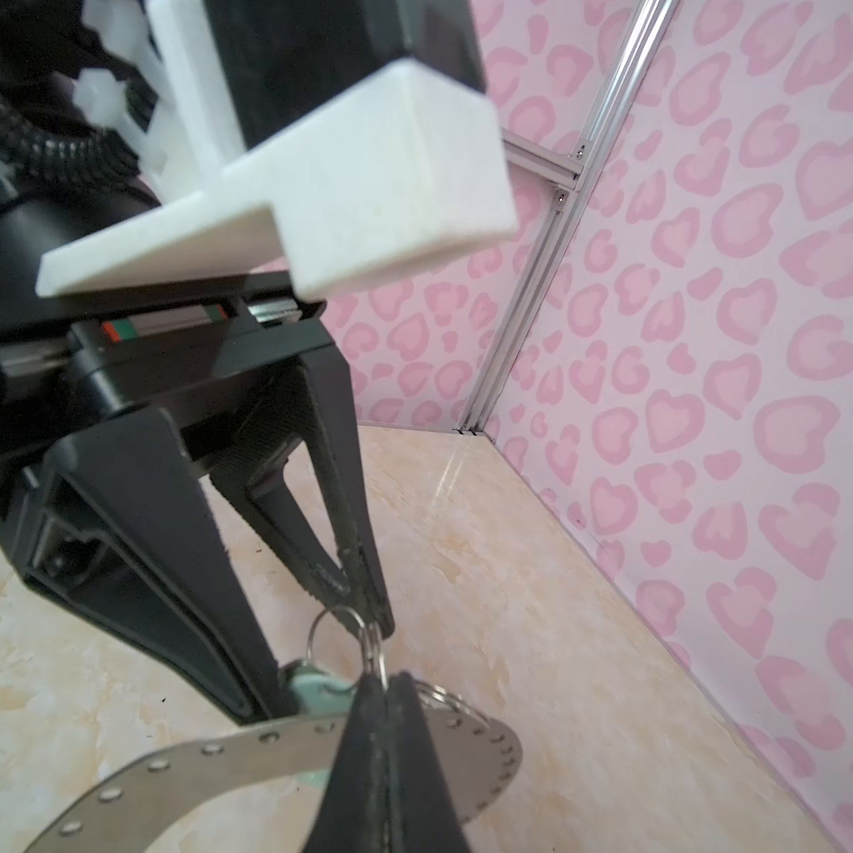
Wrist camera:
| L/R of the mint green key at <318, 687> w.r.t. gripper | Left |
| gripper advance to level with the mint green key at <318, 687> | 0.011 m |
